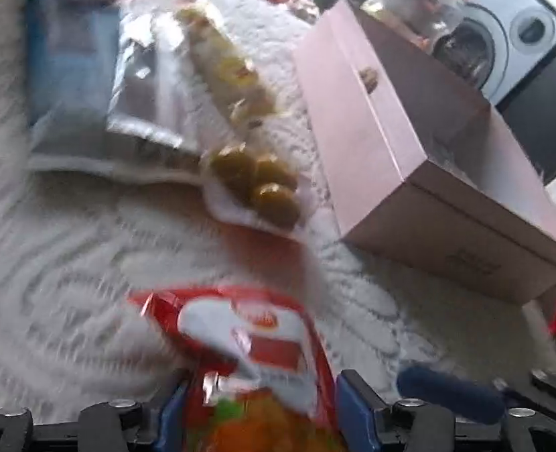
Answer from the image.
<question>Compute the depth of the spot at pixel (x=386, y=229) in camera coordinates.</question>
<answer>267 millimetres.</answer>
<question>I'd like the distance from the camera to the spot at pixel (x=279, y=142).</question>
<answer>304 millimetres.</answer>
<question>Distance to the spot at pixel (x=297, y=107) exceeds distance to the spot at pixel (x=532, y=444) by how much?</question>
<answer>266 millimetres.</answer>
<question>What's the distance to the spot at pixel (x=35, y=416) from the camera position?</question>
<answer>126 millimetres.</answer>
<question>Can you tell how far the spot at pixel (x=44, y=275) is from the camera?</question>
<answer>158 millimetres.</answer>
<question>Q: distance between the spot at pixel (x=532, y=444) and the spot at pixel (x=185, y=149)?</question>
<answer>181 millimetres.</answer>
